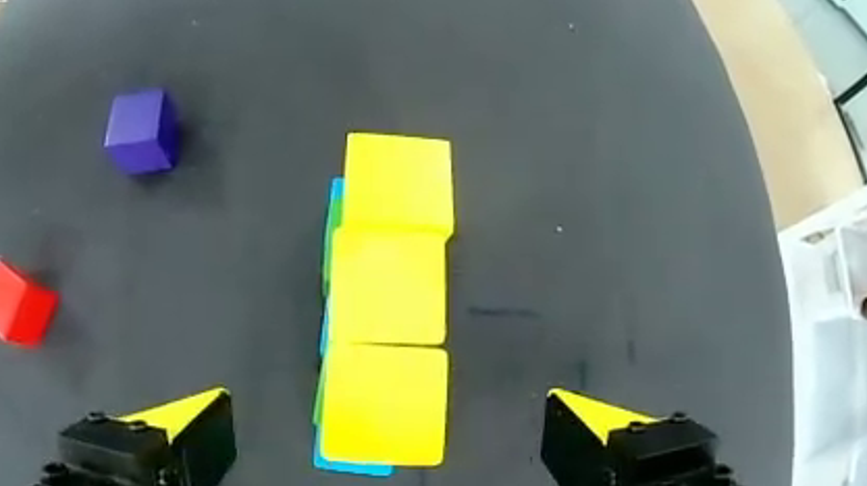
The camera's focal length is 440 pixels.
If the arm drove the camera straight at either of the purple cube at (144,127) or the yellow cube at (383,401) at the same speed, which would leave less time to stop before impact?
the yellow cube
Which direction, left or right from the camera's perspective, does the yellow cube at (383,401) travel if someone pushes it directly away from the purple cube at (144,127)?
right
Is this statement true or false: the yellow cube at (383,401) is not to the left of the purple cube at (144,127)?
true
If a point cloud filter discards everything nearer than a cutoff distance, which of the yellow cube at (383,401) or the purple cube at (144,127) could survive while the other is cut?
the purple cube
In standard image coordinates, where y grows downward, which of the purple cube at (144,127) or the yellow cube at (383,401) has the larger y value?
the yellow cube
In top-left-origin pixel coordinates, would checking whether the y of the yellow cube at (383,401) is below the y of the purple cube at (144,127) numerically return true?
no
